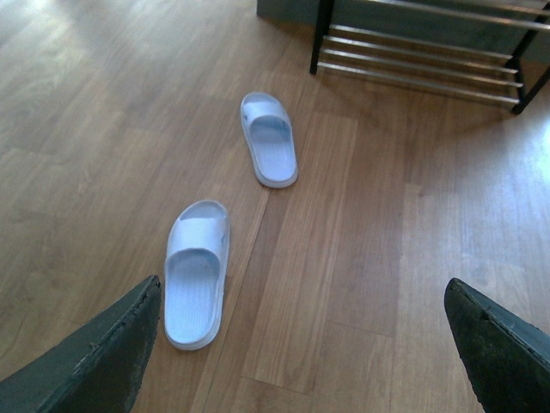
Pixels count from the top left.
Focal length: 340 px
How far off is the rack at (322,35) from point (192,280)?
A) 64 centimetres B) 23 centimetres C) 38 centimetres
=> A) 64 centimetres
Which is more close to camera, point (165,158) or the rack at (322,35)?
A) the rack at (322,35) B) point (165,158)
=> B) point (165,158)
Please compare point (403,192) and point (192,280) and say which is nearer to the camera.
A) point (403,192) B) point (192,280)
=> B) point (192,280)
